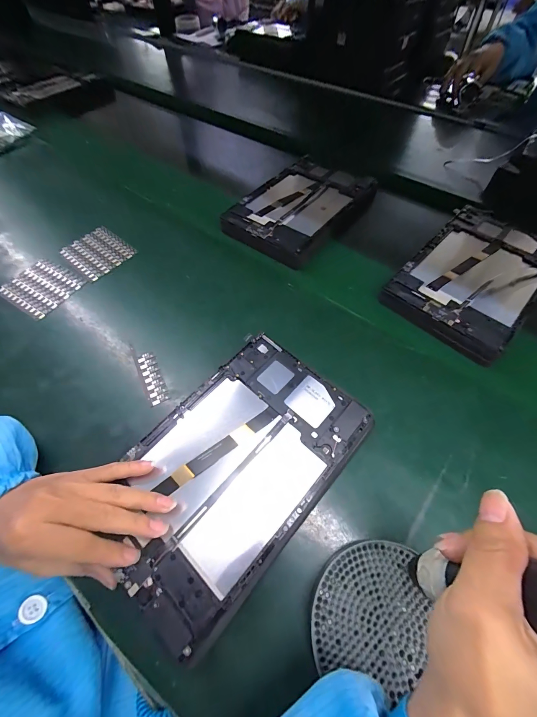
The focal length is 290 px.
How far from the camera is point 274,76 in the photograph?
89.0 centimetres

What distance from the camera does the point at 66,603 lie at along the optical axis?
0.27 meters

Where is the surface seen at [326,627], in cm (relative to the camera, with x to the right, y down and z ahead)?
(4.4, 20.4, 22.4)

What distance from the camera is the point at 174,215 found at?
54.1 cm

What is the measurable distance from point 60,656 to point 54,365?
0.28 m

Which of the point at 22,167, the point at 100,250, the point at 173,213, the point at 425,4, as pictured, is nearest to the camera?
the point at 100,250

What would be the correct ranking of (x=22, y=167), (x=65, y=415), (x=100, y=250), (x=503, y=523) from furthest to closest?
(x=22, y=167) → (x=100, y=250) → (x=65, y=415) → (x=503, y=523)

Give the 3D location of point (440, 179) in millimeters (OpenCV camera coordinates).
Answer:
(344, -359, 591)

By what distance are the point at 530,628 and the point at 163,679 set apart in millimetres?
244

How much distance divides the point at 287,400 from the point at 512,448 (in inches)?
9.01

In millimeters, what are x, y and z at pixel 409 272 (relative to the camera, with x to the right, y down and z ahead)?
(187, -114, 392)

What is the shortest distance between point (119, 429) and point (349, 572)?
0.26m

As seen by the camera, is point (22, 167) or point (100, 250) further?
point (22, 167)

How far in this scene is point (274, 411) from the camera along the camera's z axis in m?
0.29

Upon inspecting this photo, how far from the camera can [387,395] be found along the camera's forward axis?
315 mm

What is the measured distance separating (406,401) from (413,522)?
115 mm

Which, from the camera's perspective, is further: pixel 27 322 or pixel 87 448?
pixel 27 322

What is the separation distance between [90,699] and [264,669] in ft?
0.44

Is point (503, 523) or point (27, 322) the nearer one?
point (503, 523)

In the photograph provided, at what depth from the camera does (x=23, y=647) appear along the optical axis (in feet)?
0.76

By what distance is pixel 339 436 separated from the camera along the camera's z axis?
277 mm

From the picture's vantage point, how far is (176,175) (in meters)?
0.56

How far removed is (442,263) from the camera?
0.40 meters
